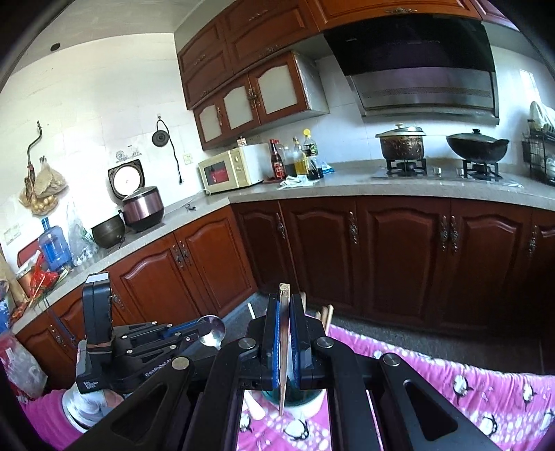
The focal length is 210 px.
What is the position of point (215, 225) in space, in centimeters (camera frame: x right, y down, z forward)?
(-38.6, -12.9, 124.1)

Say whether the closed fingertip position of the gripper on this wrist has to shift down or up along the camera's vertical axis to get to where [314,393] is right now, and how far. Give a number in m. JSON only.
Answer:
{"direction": "down", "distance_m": 0.193}

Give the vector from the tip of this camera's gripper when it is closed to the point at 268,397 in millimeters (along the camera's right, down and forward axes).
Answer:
(-20, 211, 160)

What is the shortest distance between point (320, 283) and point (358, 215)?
478 millimetres

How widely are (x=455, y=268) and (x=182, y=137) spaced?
6.582 ft

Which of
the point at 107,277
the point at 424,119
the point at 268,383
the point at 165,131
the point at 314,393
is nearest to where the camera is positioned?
the point at 268,383

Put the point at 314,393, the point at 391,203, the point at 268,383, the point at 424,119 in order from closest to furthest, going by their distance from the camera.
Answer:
1. the point at 268,383
2. the point at 314,393
3. the point at 391,203
4. the point at 424,119

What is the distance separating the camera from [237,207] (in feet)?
4.240

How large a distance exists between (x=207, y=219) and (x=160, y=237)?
31.1 cm

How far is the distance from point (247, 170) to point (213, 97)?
72.2cm

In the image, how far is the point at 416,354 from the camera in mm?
327

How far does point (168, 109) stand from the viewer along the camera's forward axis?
1328 mm

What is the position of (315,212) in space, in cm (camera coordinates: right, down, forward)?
(16.7, -15.9, 97.2)

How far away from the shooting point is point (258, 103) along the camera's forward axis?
115.2cm

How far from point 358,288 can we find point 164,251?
3.335ft

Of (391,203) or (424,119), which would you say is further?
(424,119)

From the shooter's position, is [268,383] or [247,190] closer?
[268,383]

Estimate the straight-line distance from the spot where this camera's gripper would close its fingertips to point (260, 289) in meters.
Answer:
1.474

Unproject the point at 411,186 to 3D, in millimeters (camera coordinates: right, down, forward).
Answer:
(472, -216, 643)

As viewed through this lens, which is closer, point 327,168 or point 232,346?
point 232,346

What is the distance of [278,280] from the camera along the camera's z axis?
54.37 inches

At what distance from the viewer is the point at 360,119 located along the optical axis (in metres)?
1.093

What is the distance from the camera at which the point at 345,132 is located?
1.197 meters

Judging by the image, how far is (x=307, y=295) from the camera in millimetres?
1280

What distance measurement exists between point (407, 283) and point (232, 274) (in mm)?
1043

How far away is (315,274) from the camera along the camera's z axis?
1.163 m

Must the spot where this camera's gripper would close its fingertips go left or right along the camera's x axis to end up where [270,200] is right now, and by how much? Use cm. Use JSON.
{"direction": "left", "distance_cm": 5.2}
